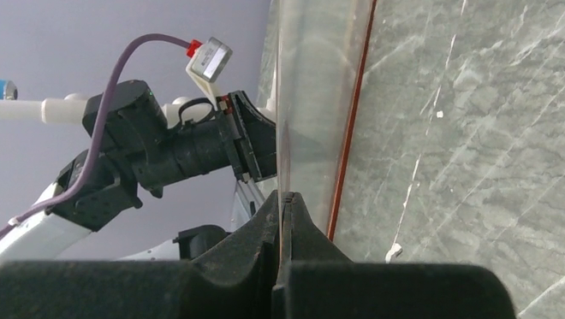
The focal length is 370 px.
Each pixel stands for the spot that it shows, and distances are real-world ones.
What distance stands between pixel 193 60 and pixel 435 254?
29.4cm

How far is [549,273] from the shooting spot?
20.4 cm

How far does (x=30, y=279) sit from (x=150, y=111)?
36.0 cm

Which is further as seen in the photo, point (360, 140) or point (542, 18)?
point (360, 140)

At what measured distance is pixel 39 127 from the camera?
0.703m

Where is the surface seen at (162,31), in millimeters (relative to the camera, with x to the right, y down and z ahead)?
(-225, -241, 701)

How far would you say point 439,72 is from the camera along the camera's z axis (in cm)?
29.0

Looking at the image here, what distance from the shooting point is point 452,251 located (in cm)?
27.1

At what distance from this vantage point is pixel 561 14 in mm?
201

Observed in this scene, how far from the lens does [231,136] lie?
15.62 inches

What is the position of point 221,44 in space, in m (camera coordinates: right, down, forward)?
(-0.063, -0.119, 0.387)

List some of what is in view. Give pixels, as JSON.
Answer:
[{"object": "thin clear pane", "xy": [315, 77]}]

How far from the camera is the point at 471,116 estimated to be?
25.9cm

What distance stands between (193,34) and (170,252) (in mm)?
414

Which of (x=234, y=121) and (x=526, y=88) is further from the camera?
(x=234, y=121)

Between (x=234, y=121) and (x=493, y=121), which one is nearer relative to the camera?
(x=493, y=121)

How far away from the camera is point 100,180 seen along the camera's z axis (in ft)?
1.292

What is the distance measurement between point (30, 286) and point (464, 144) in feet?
0.913
